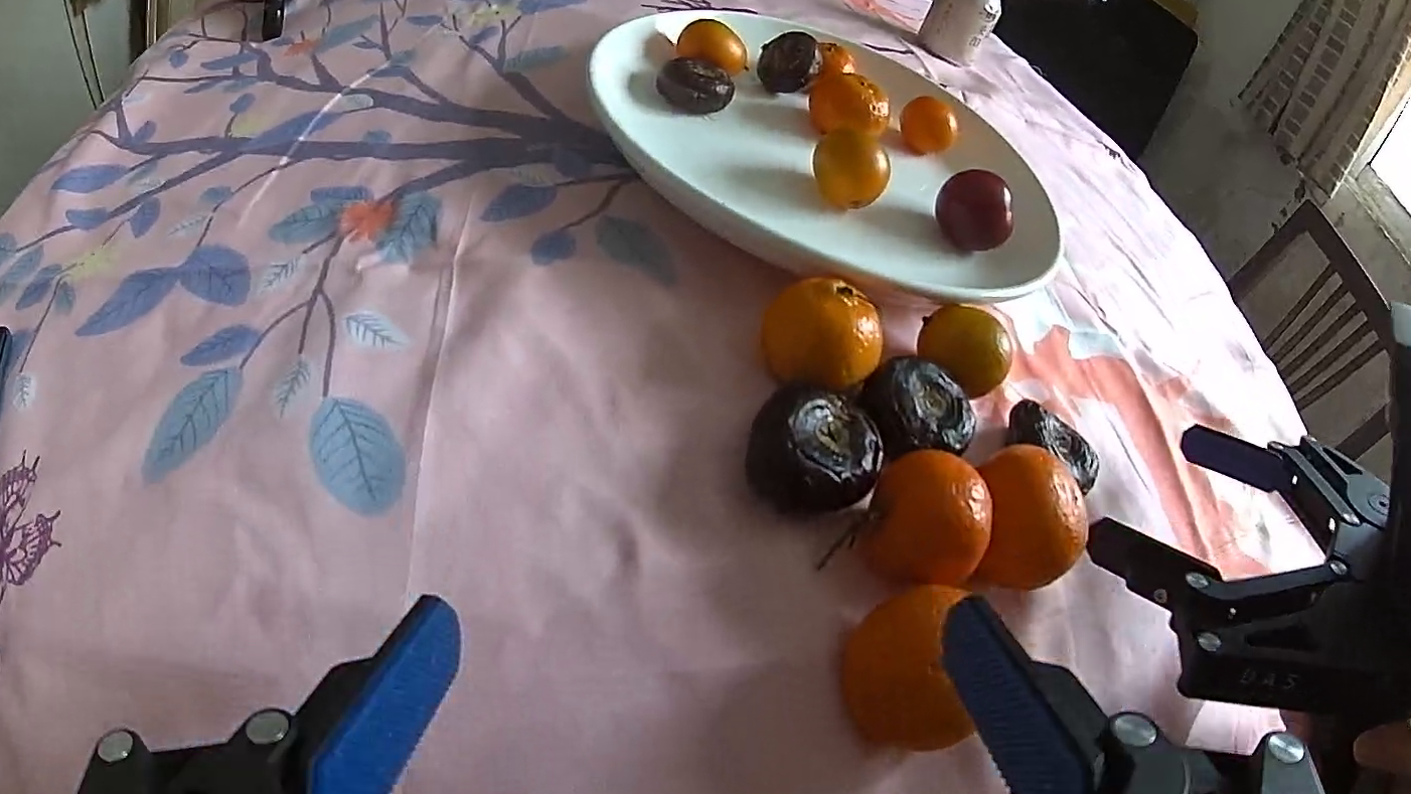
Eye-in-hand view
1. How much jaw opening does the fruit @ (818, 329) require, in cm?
Just about 4.0cm.
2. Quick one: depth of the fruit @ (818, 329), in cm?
19.2cm from the camera.
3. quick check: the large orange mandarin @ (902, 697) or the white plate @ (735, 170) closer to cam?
That's the large orange mandarin.
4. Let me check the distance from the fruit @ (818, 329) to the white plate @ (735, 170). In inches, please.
My estimate is 4.7in.
